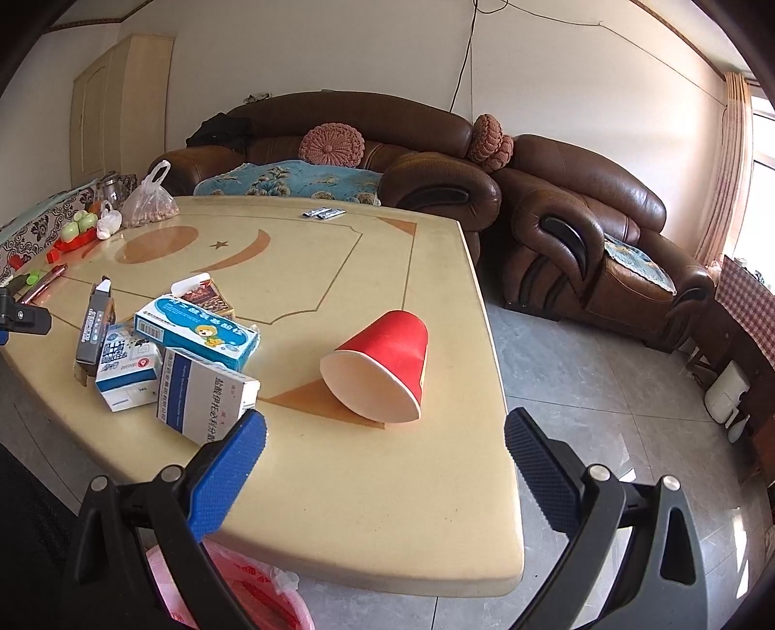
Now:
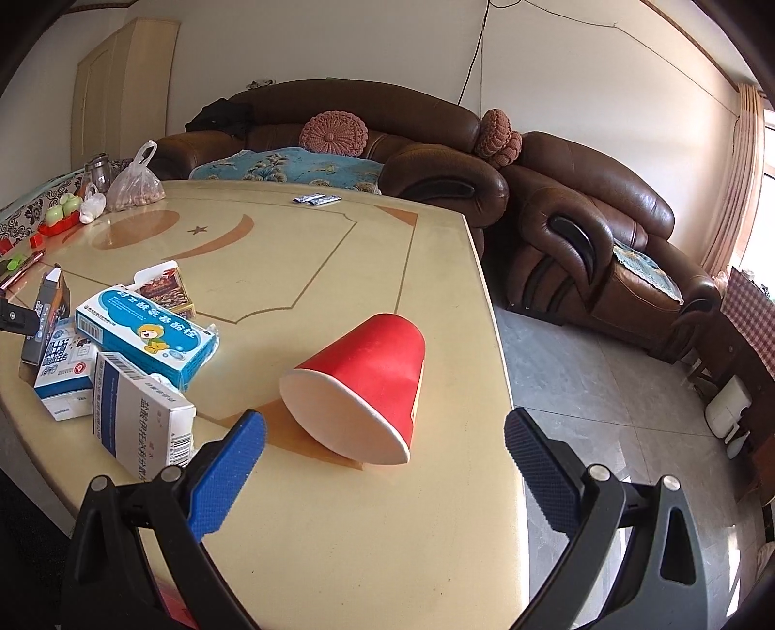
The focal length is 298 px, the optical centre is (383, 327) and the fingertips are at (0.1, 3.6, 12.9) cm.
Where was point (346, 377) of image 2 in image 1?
[373, 354]
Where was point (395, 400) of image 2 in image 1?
[407, 371]
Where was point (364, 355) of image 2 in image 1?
[384, 339]
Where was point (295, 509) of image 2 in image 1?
[334, 459]
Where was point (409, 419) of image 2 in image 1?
[418, 386]
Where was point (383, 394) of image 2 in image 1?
[398, 367]
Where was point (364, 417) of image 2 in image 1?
[388, 383]
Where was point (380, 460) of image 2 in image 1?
[399, 419]
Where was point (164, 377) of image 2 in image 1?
[225, 365]
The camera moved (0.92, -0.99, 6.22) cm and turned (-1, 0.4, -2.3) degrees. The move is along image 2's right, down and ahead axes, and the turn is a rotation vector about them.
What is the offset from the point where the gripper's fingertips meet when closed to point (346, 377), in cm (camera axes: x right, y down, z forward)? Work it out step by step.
In image 1: (373, 354)
Lens distortion: small
Without the rotation = (373, 354) rotated by (1, -0.4, 2.3) degrees = (370, 348)
Parallax in y = 348 - 377 = -29 px
Pixels from centre = 348 - 327 = 21 px
Depth = (focal length * move down - pixels from centre * move ahead) / parallax = (298 * (-0.99) - 21 * 6.22) / (-29) = (-295.02 - 130.62) / (-29) = -425.64 / (-29) = 14.7 cm
Right of the camera = (x - centre x) * depth / focal length = (346 - 383) * 14.7 / 298 = -1.8 cm
Down from the camera = (y - centre y) * depth / focal length = (377 - 327) * 14.7 / 298 = 2.5 cm
From the fingertips = (right, down, depth) - fingertips = (-1.8, 2.5, 14.7) - (0.1, 3.6, 12.9) = (-1.9, -1.1, 1.8) cm
Between the fingers? no
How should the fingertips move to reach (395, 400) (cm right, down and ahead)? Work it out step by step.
In image 1: (407, 371)
Lens distortion: small
Without the rotation = (407, 371) rotated by (1, -0.4, 2.3) degrees = (403, 367)
Parallax in y = 367 - 400 = -33 px
Pixels from centre = 367 - 327 = 40 px
Depth = (focal length * move down - pixels from centre * move ahead) / parallax = (298 * (-0.99) - 40 * 6.22) / (-33) = (-295.02 - 248.8) / (-33) = -543.82 / (-33) = 16.5 cm
Right of the camera = (x - centre x) * depth / focal length = (395 - 383) * 16.5 / 298 = 0.7 cm
Down from the camera = (y - centre y) * depth / focal length = (400 - 327) * 16.5 / 298 = 4.0 cm
From the fingertips = (right, down, depth) - fingertips = (0.7, 4.0, 16.5) - (0.1, 3.6, 12.9) = (0.6, 0.4, 3.6) cm
Between the fingers? no
